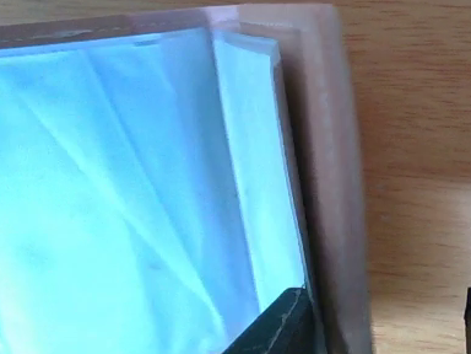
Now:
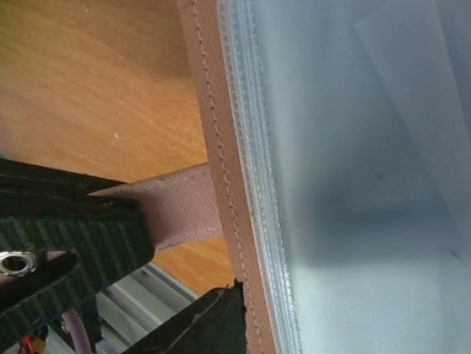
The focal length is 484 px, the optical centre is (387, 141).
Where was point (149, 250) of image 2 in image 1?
moved
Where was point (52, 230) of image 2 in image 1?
out of view
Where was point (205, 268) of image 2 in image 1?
out of view
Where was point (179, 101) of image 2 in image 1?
out of view
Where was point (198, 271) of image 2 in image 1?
out of view
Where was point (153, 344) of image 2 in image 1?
on the gripper
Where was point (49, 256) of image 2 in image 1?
out of view
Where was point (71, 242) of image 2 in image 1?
out of view
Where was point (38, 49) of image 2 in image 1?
out of view
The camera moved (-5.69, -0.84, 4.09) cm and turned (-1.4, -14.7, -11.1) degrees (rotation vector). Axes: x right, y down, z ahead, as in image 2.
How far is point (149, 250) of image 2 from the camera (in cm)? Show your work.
In image 1: it moved, so can't triangulate
Estimated depth ≈ 11.2 cm
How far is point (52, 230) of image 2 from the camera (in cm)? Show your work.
In image 1: out of view, so can't triangulate
Estimated depth ≈ 10.0 cm
